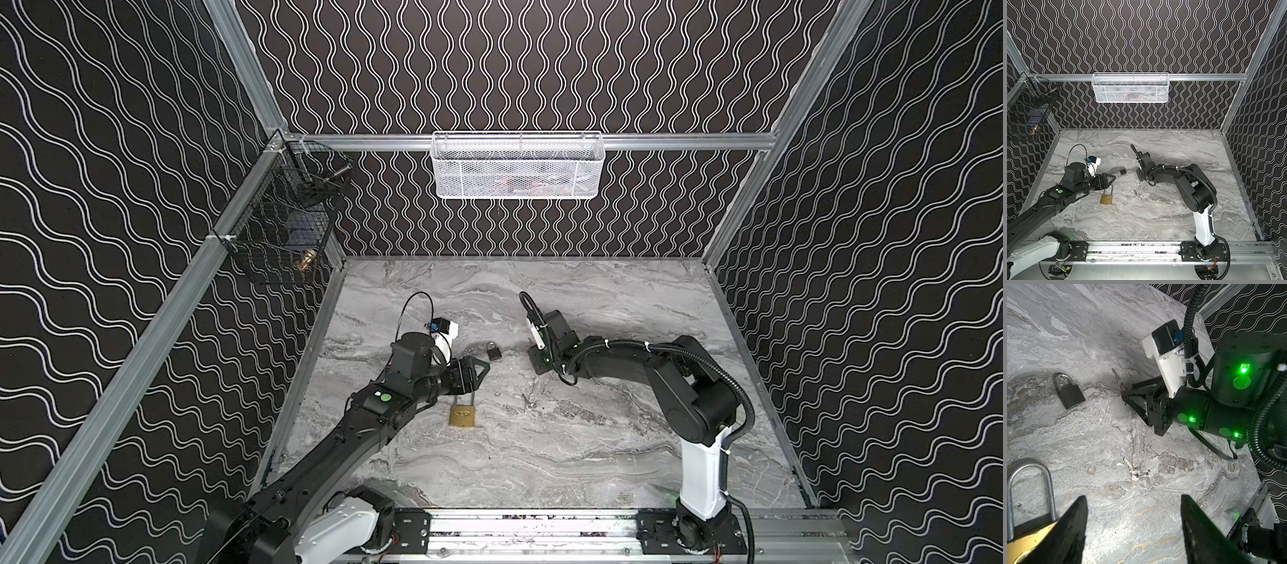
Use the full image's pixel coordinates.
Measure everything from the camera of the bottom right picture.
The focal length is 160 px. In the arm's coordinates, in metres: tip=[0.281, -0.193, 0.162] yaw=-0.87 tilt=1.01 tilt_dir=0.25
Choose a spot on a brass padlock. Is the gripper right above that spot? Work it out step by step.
Brass padlock: pixel (1024, 543)
Spot straight below the gripper: (1067, 495)
Error right in the picture ≈ -0.039 m
Error up in the picture ≈ -0.040 m
Picture right, in the arm's axes = (cos(yaw), sin(yaw)) = (cos(-0.87), sin(-0.87)) = (0.645, -0.764)
Picture up, in the arm's axes = (-sin(yaw), cos(yaw)) = (0.764, 0.645)
Move = error right · picture right + error up · picture up = -0.039 · (0.645, -0.764) + (-0.040) · (0.764, 0.645) = (-0.056, 0.004) m
Goal = tip + move = (0.281, -0.193) + (-0.056, 0.004) = (0.225, -0.189) m
Length of the move = √((-0.056)² + 0.004²) = 0.056 m
Lined up (within 0.02 m)? 0.056 ≥ 0.02, so no
